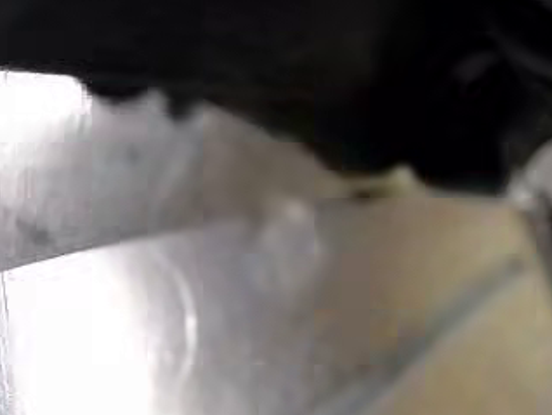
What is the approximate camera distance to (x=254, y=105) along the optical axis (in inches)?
4.43

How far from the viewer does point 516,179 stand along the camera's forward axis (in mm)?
148

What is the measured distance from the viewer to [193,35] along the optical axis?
10.1 centimetres

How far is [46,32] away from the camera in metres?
0.080

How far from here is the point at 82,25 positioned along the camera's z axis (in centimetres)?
8.5

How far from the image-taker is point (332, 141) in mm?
131
